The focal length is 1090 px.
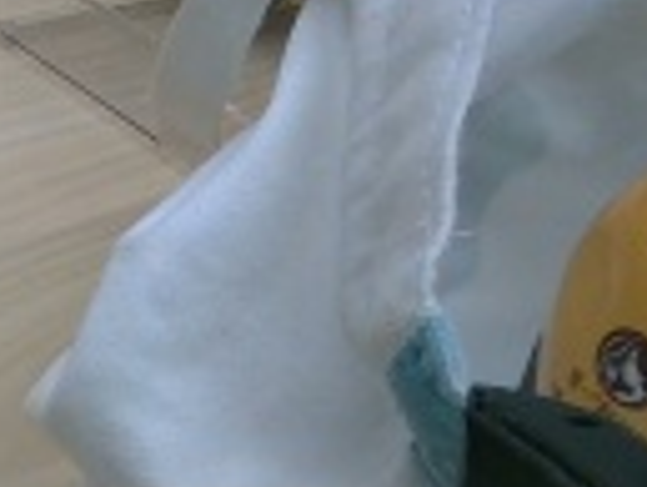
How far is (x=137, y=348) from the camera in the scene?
0.599 feet

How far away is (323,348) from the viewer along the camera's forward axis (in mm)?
194

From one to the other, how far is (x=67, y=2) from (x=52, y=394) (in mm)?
329

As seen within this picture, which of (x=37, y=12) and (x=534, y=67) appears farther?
(x=37, y=12)

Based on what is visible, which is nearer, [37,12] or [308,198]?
[308,198]

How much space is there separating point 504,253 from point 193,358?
0.483ft

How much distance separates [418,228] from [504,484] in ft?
0.217

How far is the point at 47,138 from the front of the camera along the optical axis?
395 mm

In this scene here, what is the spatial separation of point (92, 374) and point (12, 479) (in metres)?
0.093

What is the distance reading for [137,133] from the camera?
1.369 feet

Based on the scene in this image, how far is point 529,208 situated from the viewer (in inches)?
12.72

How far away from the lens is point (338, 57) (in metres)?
0.217

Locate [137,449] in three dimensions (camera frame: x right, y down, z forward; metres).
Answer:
(-0.030, 0.033, 0.176)

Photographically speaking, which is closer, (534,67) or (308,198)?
(308,198)

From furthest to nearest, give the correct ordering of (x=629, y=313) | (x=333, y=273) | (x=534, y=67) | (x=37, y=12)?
1. (x=37, y=12)
2. (x=534, y=67)
3. (x=333, y=273)
4. (x=629, y=313)

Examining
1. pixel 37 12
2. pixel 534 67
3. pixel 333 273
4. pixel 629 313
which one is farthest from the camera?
pixel 37 12

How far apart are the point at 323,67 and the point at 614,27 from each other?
0.105 metres

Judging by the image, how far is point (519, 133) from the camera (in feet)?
1.064

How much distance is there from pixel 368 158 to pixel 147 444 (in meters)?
0.057

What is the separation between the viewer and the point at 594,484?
0.085m

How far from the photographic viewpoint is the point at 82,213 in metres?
0.361

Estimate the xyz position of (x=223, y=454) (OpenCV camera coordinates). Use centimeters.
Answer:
(-1.6, 3.5, 18.1)

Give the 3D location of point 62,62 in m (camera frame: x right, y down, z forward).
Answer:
(-0.105, -0.074, 0.440)
